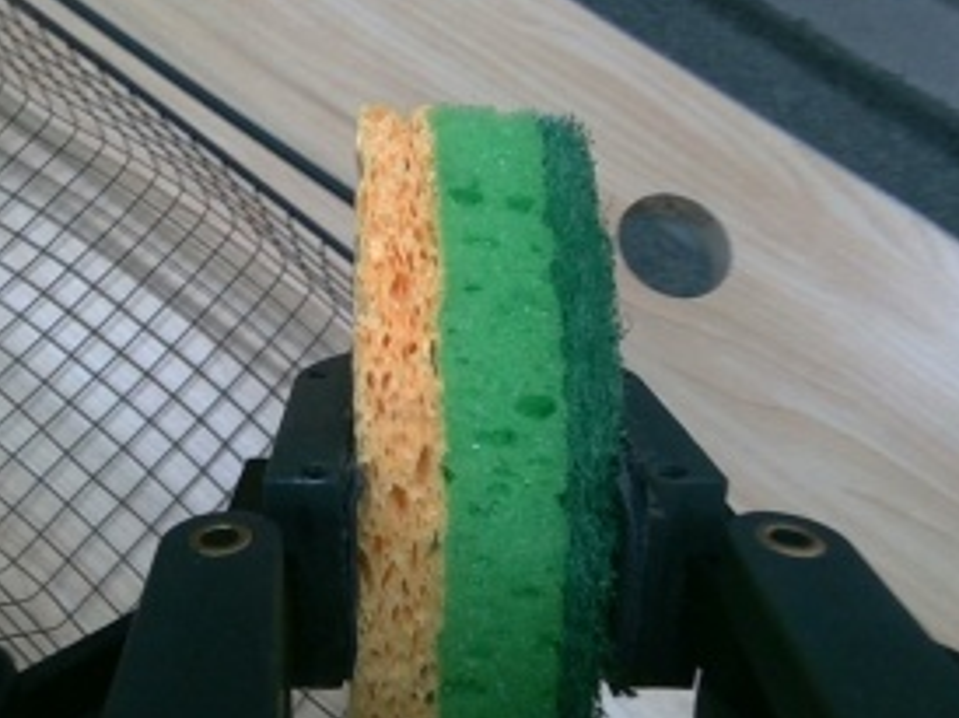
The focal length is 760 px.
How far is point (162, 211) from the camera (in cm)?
29.9
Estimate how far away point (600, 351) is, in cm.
7.8
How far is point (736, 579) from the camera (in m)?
0.07
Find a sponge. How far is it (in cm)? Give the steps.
Position in the image: (484, 288)
Edges: (357, 444), (616, 446)
Apparent span = √((616 − 357)² + (446 − 444)²) = 259 px
Real span ≈ 2.6 cm
Distance from the camera = focal length × real span / apparent span = 760 × 2.6 / 259 = 7.6 cm
